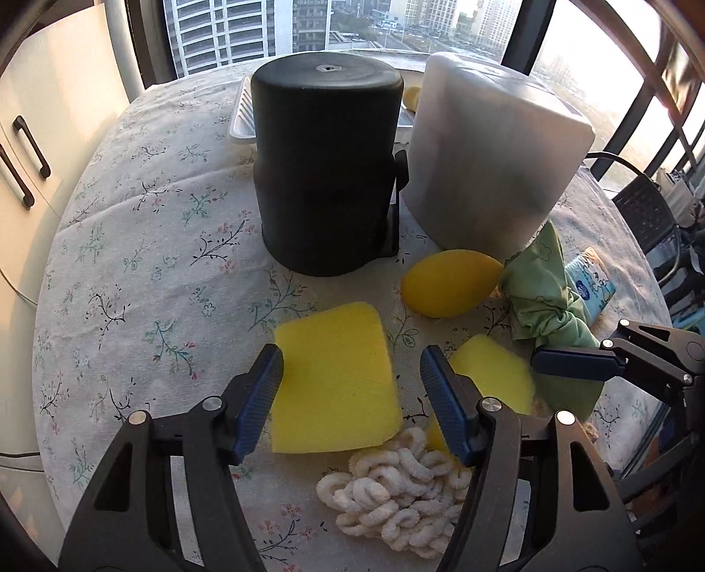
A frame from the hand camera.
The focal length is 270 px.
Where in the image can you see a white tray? (243, 119)
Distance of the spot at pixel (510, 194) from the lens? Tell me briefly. Approximately 130mm.
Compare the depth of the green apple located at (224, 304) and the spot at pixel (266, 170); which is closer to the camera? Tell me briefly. I can't tell, because I don't see any green apple.
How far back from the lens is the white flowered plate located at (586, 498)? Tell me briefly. I don't see any white flowered plate in this image.
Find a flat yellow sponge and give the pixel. (335, 374)
